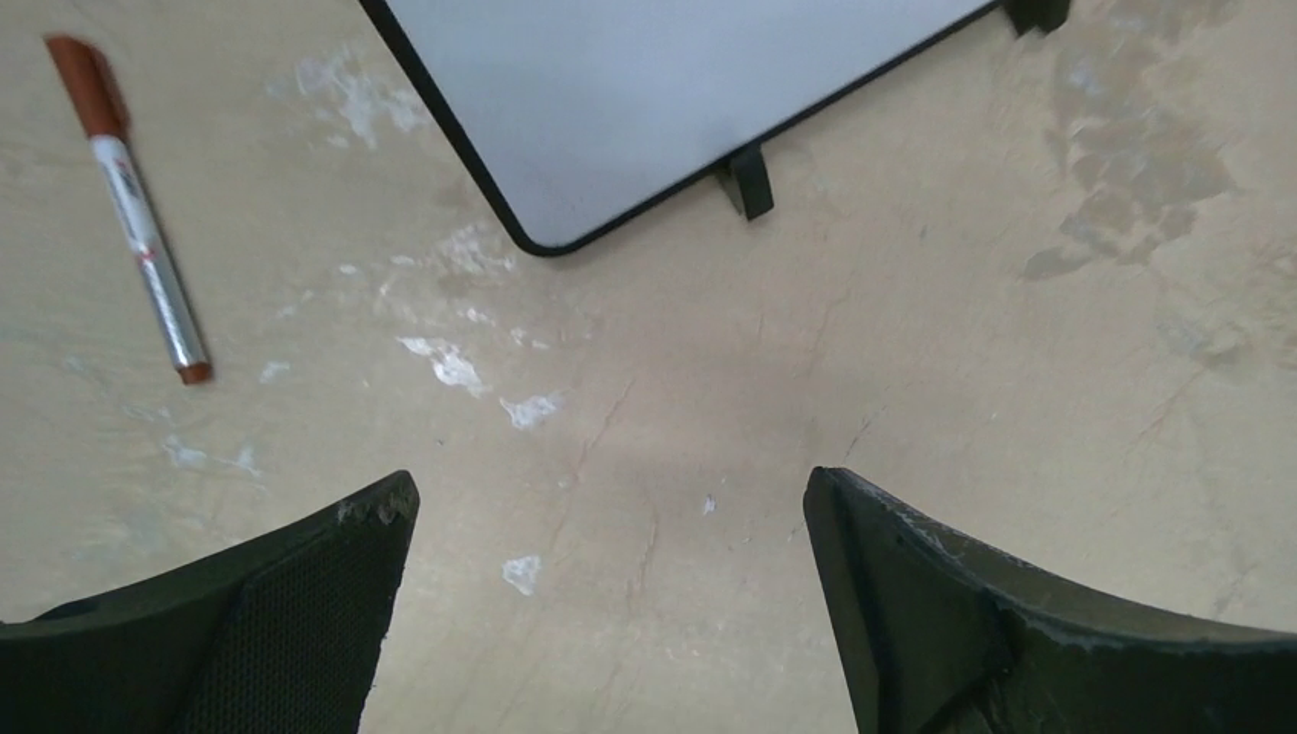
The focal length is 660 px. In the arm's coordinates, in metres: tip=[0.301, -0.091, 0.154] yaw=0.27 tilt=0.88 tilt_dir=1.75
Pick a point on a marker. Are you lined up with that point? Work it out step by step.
Marker: at (78, 61)
Where the gripper would land, going straight down: (603, 445)
Gap right in the image ~ -0.203 m
Gap up in the image ~ 0.148 m
Image right, in the arm's axes = (cos(yaw), sin(yaw)) = (cos(0.27), sin(0.27)) = (0.964, 0.267)
Image up, in the arm's axes = (-sin(yaw), cos(yaw)) = (-0.267, 0.964)
Move = gap right * image right + gap up * image up = -0.203 * (0.964, 0.267) + 0.148 * (-0.267, 0.964) = (-0.235, 0.088) m
New position = tip + move = (0.301, -0.091) + (-0.235, 0.088) = (0.066, -0.003) m
Distance to move = sqrt((-0.235)**2 + 0.088**2) = 0.251 m
Lined up (within 0.02 m)? 0.251 >= 0.02, so no
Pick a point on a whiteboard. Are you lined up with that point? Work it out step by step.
Whiteboard: at (592, 95)
Where the gripper would land, going straight down: (603, 445)
Gap right in the image ~ -0.007 m
Gap up in the image ~ 0.117 m
Image right, in the arm's axes = (cos(yaw), sin(yaw)) = (cos(0.27), sin(0.27)) = (0.964, 0.267)
Image up, in the arm's axes = (-sin(yaw), cos(yaw)) = (-0.267, 0.964)
Move = gap right * image right + gap up * image up = -0.007 * (0.964, 0.267) + 0.117 * (-0.267, 0.964) = (-0.038, 0.111) m
New position = tip + move = (0.301, -0.091) + (-0.038, 0.111) = (0.263, 0.020) m
Distance to move = sqrt((-0.038)**2 + 0.111**2) = 0.117 m
Lined up (within 0.02 m)? 0.117 >= 0.02, so no
